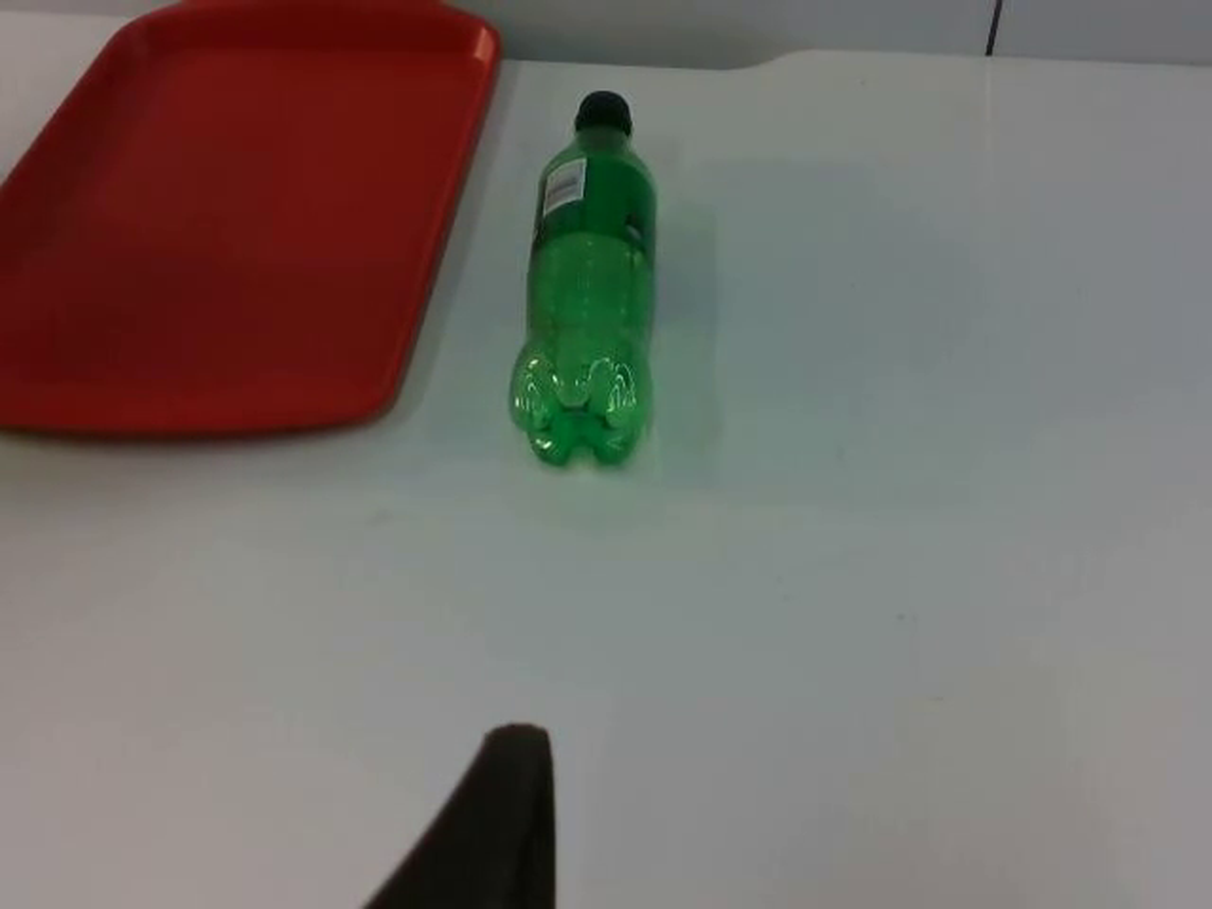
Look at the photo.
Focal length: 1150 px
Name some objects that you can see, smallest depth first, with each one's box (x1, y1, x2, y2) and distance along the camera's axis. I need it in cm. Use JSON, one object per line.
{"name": "green plastic bottle", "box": [509, 91, 655, 464], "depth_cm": 48.0}
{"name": "red plastic tray", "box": [0, 0, 498, 436], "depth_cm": 63.7}

